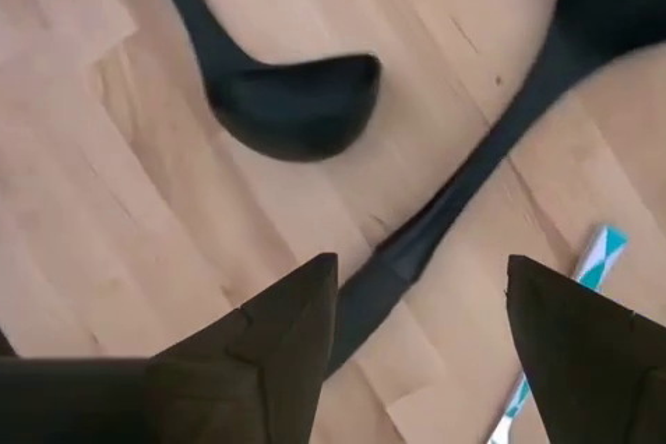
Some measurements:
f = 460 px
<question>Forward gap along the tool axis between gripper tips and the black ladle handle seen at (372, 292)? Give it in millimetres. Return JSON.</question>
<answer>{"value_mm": 112}</answer>
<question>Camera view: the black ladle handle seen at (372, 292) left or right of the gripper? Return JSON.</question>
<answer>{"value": "left"}</answer>
